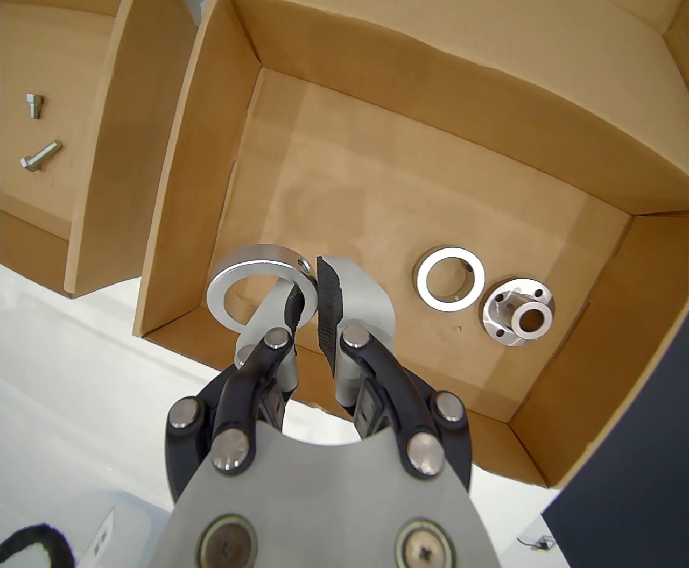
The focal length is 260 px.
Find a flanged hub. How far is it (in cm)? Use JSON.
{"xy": [497, 314], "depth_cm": 19.6}
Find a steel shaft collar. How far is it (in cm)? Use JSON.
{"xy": [220, 285], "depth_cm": 11.4}
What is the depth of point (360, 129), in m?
0.19
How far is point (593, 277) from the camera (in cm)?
18.7
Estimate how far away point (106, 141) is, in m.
0.15
